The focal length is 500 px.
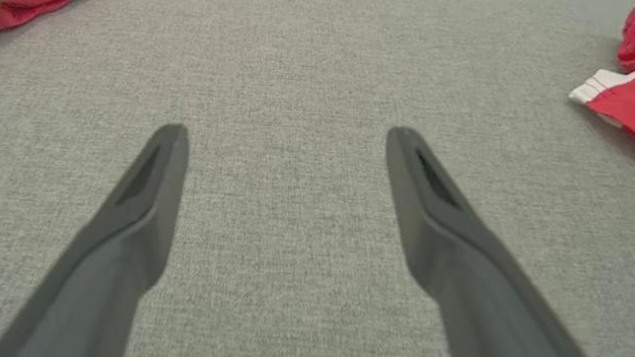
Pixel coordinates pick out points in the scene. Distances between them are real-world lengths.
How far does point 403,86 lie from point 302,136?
0.242 ft

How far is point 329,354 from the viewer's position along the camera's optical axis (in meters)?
0.175

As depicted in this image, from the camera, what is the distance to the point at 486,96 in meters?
0.280

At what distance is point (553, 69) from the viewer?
31.0cm

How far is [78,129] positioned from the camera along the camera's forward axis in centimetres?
22.3

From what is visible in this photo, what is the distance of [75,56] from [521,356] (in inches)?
10.53

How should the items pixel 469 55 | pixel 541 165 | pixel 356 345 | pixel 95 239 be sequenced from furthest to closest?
1. pixel 469 55
2. pixel 541 165
3. pixel 356 345
4. pixel 95 239

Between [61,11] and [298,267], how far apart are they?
233 mm

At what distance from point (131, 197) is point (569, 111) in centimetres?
26.5

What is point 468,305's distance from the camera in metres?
0.075

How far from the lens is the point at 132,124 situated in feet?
0.750

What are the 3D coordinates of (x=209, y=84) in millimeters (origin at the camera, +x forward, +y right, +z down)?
(256, -57, -50)

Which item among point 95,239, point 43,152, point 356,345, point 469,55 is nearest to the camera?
point 95,239

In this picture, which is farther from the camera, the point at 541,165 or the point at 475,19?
the point at 475,19

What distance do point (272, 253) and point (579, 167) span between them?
0.517 ft

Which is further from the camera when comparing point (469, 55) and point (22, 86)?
point (469, 55)

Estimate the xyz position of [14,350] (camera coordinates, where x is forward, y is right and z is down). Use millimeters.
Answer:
(59, -37, 21)

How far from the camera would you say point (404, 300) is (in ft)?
0.626

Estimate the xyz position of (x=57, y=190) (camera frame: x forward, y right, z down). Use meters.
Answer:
(0.199, -0.108, 0.005)

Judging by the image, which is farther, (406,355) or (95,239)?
(406,355)

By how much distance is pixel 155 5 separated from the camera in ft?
1.017

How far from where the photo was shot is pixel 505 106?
27.5 cm

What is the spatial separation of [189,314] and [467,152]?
0.150 meters
